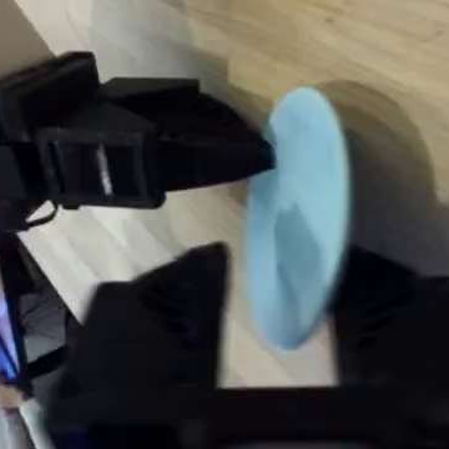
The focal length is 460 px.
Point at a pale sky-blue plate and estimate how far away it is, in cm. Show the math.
Position in the image: (298, 193)
Endpoints: (298, 89), (298, 347)
Apparent size = 347 − 89 = 258 px
True size ≈ 11.0 cm
Depth = focal length × true size / apparent size = 460 × 11.0 / 258 = 19.6 cm
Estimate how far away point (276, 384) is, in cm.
30.8
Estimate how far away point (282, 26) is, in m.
0.21
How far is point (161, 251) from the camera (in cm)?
37.6
